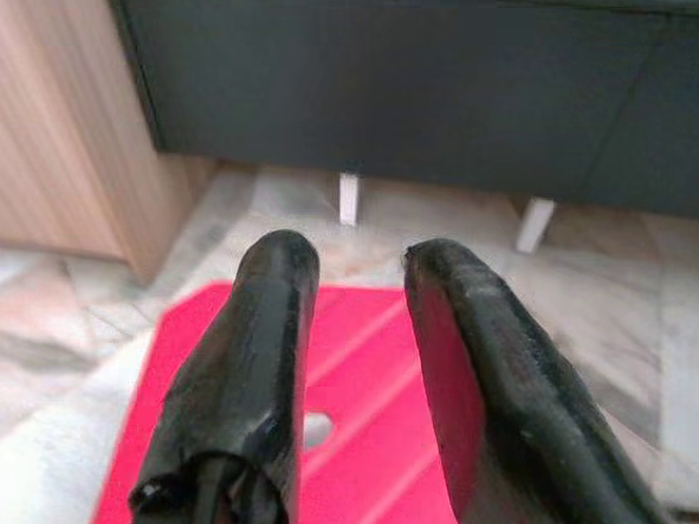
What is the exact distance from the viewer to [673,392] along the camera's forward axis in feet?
2.824

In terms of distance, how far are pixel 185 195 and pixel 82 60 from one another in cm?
39.6

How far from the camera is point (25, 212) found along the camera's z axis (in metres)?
0.843

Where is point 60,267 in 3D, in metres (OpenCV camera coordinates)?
(-0.599, 0.012, 0.986)

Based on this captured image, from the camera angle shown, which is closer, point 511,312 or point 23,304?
point 511,312

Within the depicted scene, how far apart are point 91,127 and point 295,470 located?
79.2 cm

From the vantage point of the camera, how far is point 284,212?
3.623 feet

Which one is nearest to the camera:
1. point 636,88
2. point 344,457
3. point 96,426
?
point 344,457

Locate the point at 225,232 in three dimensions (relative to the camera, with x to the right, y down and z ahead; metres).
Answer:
(-0.276, -0.067, 1.057)

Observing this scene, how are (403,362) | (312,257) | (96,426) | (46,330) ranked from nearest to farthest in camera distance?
(312,257), (403,362), (96,426), (46,330)

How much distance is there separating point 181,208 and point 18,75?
43.6 cm

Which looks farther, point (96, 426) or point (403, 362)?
point (96, 426)

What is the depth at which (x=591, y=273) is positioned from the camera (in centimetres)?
103.0

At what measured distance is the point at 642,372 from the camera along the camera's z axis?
2.899ft

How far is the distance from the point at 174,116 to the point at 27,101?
0.760 feet

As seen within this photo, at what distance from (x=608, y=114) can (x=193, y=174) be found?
0.819m

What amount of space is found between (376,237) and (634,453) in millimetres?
626

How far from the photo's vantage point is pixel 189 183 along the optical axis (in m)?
1.052

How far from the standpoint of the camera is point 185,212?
1055 mm

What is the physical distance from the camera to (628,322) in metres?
0.952

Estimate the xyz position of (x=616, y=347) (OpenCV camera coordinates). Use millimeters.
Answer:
(508, 161, 916)

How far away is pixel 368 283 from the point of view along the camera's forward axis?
1.006m

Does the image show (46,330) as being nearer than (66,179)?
No
